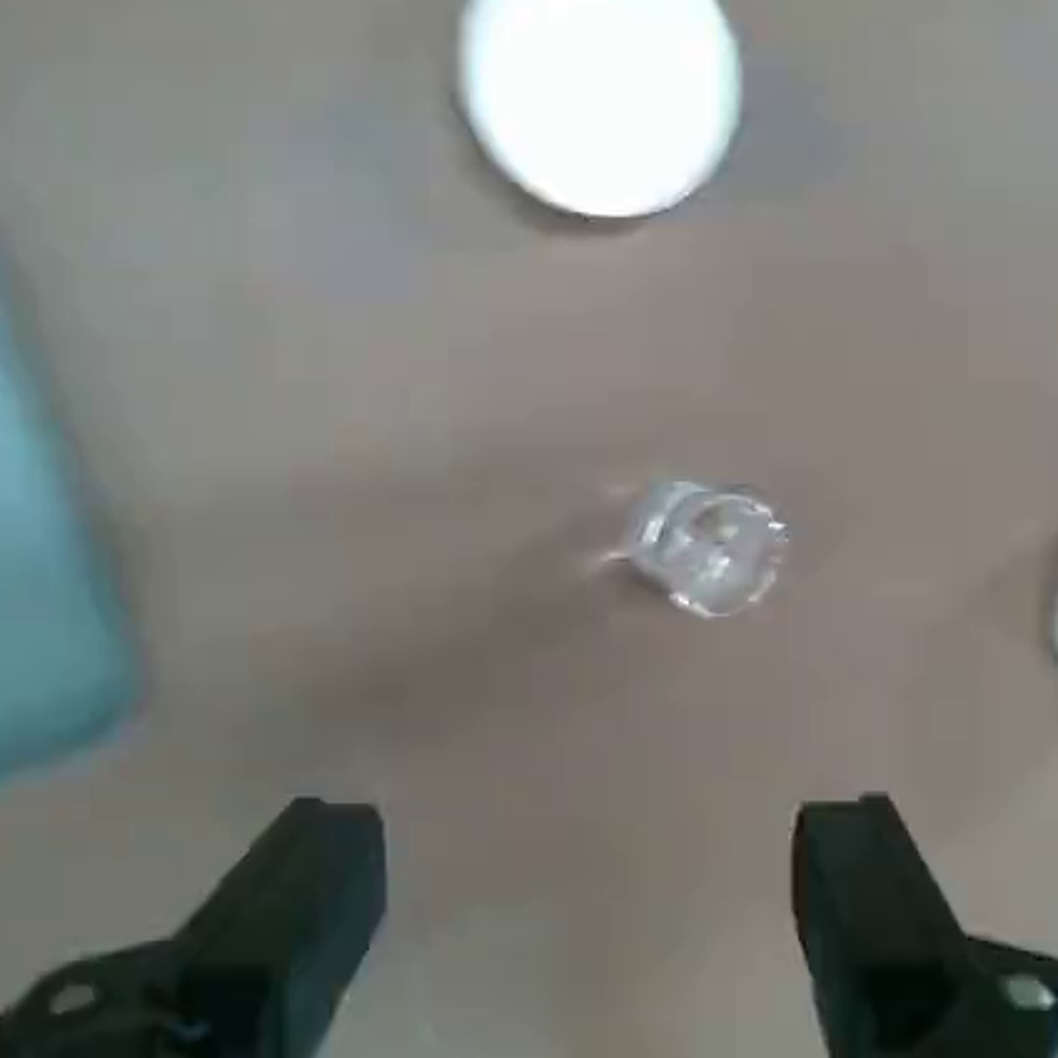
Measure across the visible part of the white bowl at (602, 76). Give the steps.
Physical span ≈ 12.9 cm
Opposite edges: (460, 72), (739, 72)
Span in the image = 739 - 460 = 279 px
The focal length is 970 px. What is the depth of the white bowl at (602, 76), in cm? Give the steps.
Depth = focal length * physical span / span in the image = 970 * 12.9 / 279 = 44.8 cm
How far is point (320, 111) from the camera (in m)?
0.428
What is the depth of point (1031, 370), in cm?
58.7
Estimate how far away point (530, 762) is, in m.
0.519
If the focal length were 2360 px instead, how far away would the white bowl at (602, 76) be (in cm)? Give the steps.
Depth = focal length * physical span / span in the image = 2360 * 12.9 / 279 = 109.1 cm
